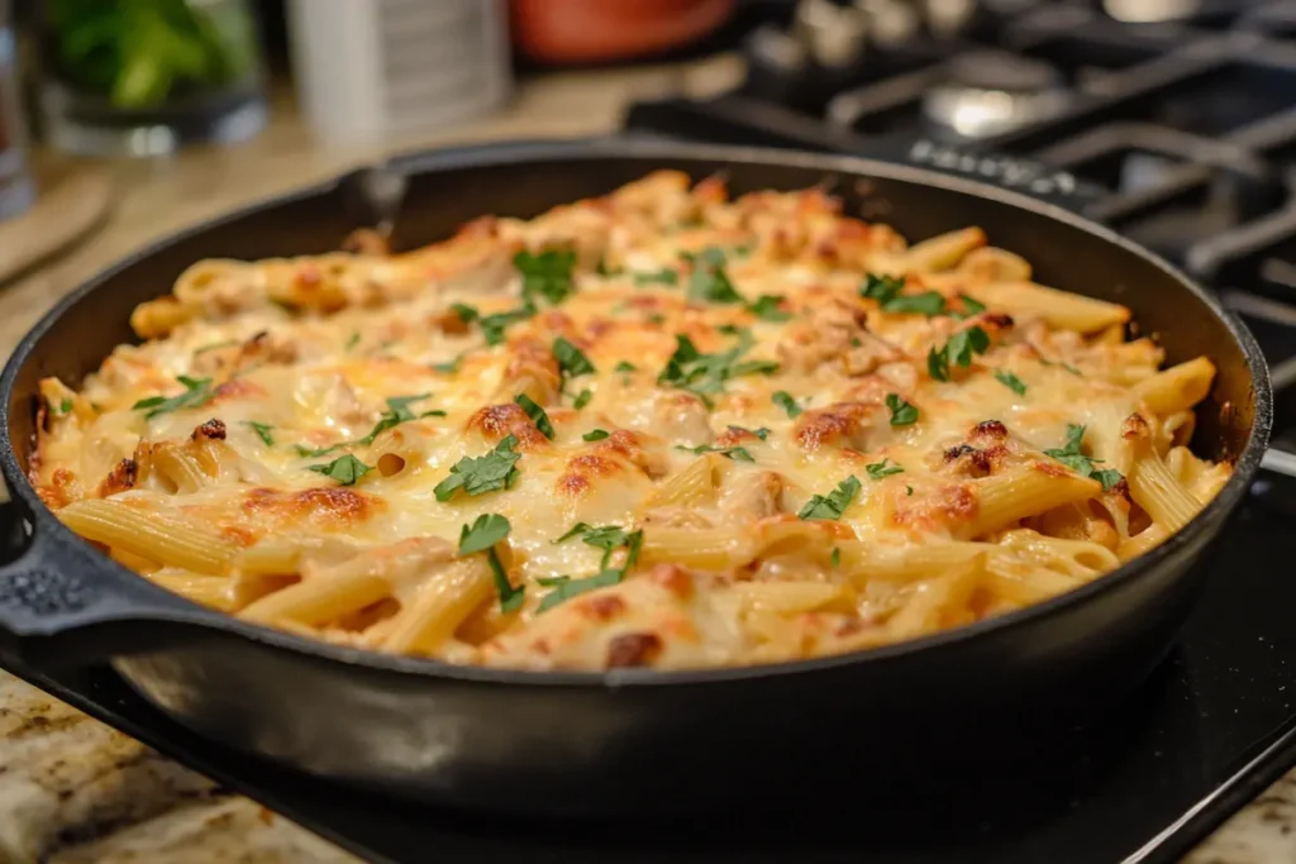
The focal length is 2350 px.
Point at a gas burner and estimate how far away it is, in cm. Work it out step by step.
Pixel: (992, 96)
Endpoints: (922, 109), (1066, 82)
Apparent size = sqrt((1066 - 922)**2 + (109 - 82)**2) = 147 px
Real size ~ 6.0 cm
Distance = focal length * real size / apparent size = 2350 * 6.0 / 147 = 95.9 cm
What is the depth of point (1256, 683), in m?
0.622
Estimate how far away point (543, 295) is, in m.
0.787
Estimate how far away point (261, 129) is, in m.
1.076
